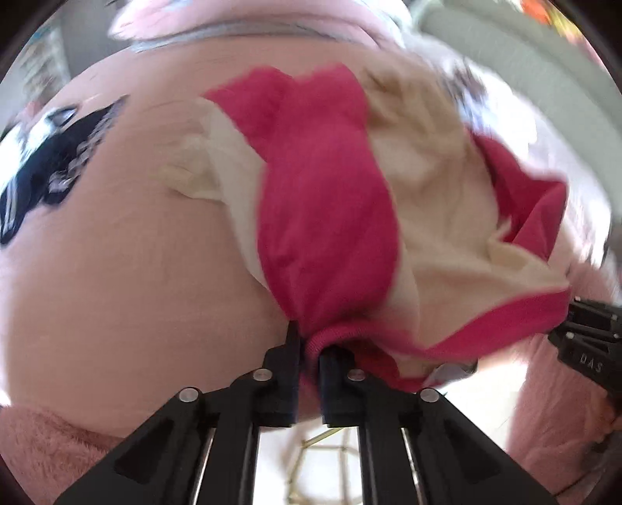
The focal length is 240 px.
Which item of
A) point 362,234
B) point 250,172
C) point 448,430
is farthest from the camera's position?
point 250,172

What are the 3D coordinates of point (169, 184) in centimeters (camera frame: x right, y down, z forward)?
(-12.8, -7.2, 18.8)

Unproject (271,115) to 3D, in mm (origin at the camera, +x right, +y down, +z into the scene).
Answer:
(-29, -113, 160)

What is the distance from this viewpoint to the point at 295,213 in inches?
4.62

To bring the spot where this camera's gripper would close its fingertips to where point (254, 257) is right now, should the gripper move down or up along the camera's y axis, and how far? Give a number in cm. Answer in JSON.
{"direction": "up", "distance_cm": 3.8}

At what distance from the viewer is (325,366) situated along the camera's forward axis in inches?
3.45

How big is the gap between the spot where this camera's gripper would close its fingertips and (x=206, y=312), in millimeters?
69

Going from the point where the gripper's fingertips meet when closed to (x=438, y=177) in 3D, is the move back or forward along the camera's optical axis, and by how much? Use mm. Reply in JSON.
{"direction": "forward", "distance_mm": 33}

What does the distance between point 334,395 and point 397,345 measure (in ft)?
0.157

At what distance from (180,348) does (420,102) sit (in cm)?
28.0

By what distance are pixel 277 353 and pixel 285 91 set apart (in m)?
0.192

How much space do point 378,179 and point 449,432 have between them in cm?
10.8

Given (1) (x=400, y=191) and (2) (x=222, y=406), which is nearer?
(2) (x=222, y=406)

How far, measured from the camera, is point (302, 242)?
11.2 centimetres

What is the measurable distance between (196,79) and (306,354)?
45.9 centimetres

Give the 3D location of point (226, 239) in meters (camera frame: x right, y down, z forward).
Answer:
(-0.061, -0.017, 0.171)

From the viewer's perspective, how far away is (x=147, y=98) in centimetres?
27.2

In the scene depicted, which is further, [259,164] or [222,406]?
[259,164]

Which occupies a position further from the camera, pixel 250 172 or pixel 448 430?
pixel 250 172

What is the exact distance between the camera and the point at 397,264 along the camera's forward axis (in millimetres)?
101

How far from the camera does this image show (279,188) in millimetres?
129

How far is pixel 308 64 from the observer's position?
357 millimetres

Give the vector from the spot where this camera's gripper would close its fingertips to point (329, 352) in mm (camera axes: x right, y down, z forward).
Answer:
(8, 2, -36)

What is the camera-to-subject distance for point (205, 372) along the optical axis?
0.129 metres

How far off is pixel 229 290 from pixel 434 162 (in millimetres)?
182

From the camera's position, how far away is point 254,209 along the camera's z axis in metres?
0.143

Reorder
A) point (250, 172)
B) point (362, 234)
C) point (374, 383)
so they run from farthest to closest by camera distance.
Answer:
point (250, 172)
point (362, 234)
point (374, 383)
